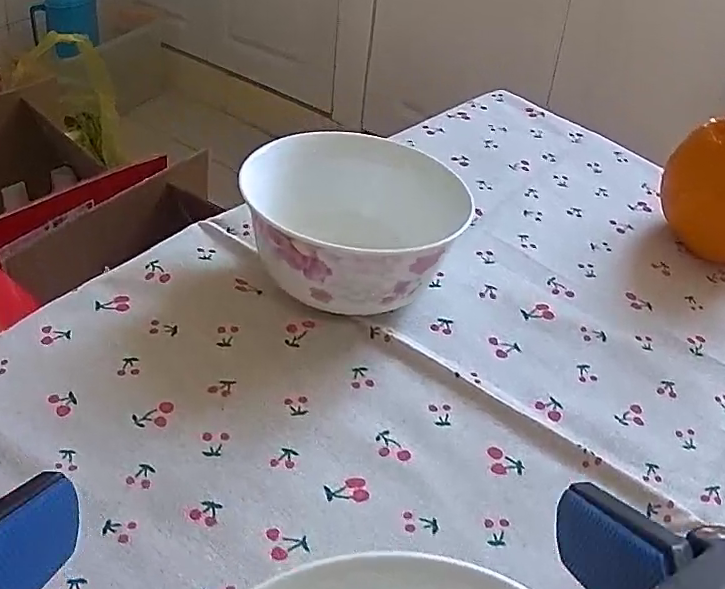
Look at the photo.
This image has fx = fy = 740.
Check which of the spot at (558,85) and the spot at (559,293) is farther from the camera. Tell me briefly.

It would be the spot at (558,85).

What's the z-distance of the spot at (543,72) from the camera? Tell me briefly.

117.3 centimeters, roughly.

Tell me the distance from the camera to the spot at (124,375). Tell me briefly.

31.9 centimeters, roughly.

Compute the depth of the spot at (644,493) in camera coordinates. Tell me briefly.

The spot at (644,493) sits about 29.4 centimeters away.

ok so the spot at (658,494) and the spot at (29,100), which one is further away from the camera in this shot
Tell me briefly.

Probably the spot at (29,100).

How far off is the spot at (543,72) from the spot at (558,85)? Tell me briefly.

Estimated: 3.3 centimeters.

